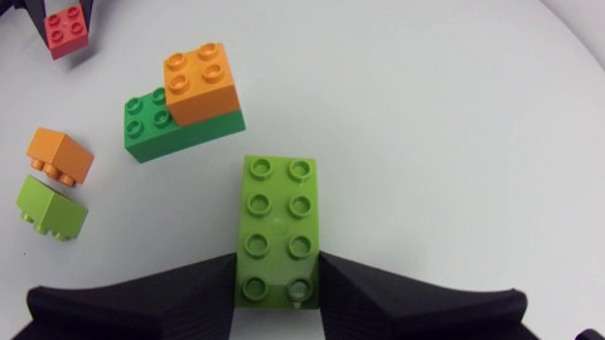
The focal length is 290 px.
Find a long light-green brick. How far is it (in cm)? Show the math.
Position in the image: (279, 228)
Opposite edges: (238, 230), (318, 234)
Size in pixels = sqrt((318 - 238)^2 + (234 - 230)^2) = 80 px
True size: about 3.2 cm
Depth = focal length * true size / size in pixels = 290 * 3.2 / 80 = 11.6 cm
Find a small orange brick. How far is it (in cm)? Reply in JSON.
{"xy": [59, 156], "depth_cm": 12.1}
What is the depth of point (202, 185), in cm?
14.0
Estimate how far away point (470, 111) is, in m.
0.152
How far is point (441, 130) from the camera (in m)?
0.148
